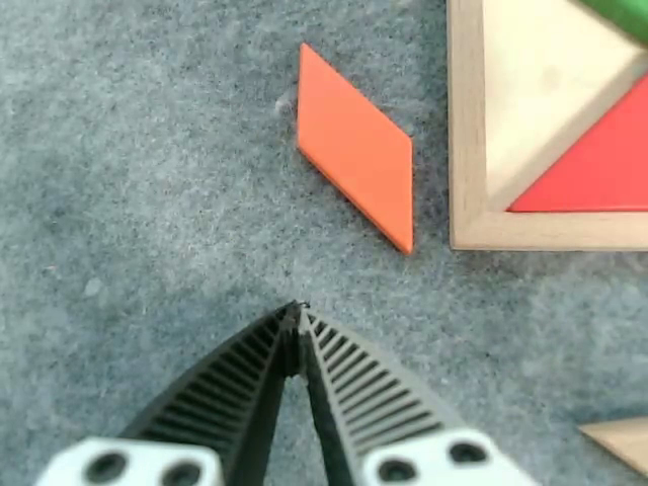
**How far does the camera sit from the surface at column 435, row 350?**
5.2 in

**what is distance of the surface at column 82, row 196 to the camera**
6.2 in

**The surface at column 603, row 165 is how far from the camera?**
4.9 in

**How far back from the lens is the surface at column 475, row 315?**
5.2 in

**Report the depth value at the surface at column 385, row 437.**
3.0 in

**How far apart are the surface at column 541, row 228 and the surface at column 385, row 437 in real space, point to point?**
3.0 in

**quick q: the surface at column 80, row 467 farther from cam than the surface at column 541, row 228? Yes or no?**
no

